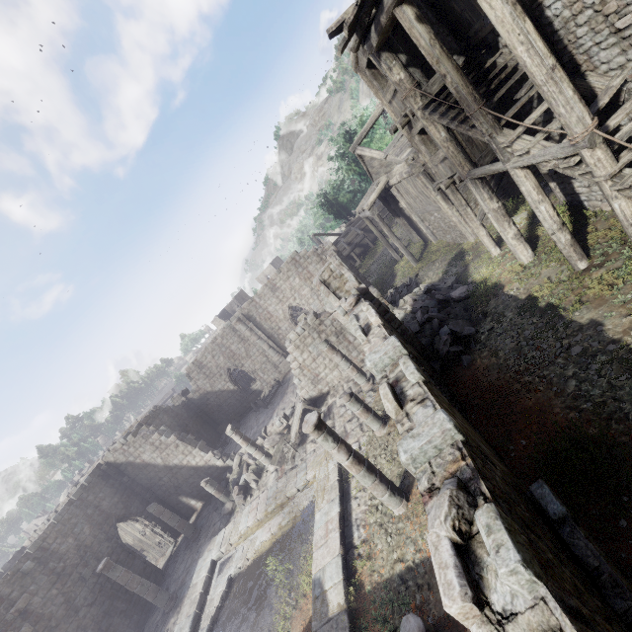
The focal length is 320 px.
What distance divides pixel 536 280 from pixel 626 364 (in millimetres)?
4768

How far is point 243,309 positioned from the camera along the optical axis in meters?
27.4

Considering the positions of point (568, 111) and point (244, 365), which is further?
point (244, 365)

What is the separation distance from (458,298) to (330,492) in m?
9.22

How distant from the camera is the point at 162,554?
66.1 ft

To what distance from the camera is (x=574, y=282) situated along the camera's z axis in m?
9.21

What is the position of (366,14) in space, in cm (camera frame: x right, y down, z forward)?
(133, -791, 828)

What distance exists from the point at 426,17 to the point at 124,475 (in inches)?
1077

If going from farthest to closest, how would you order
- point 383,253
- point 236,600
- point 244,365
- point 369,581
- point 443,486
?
point 383,253, point 244,365, point 236,600, point 369,581, point 443,486

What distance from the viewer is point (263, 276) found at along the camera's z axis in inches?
3014

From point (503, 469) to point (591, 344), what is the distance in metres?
4.96

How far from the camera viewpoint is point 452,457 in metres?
3.63

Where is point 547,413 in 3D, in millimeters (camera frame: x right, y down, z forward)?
(5364, 2253, 7320)

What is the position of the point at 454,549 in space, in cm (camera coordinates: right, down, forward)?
(122, 206, 279)

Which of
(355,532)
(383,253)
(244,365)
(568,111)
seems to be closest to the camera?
(568,111)

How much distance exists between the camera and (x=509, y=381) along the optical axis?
881 centimetres

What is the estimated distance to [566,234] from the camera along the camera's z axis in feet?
29.7

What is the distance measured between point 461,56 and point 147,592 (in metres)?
24.8

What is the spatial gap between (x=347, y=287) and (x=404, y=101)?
667 centimetres

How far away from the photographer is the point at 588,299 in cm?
854

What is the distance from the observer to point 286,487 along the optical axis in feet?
46.5

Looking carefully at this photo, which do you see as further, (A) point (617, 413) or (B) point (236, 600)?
(B) point (236, 600)

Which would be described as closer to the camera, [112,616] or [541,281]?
[541,281]
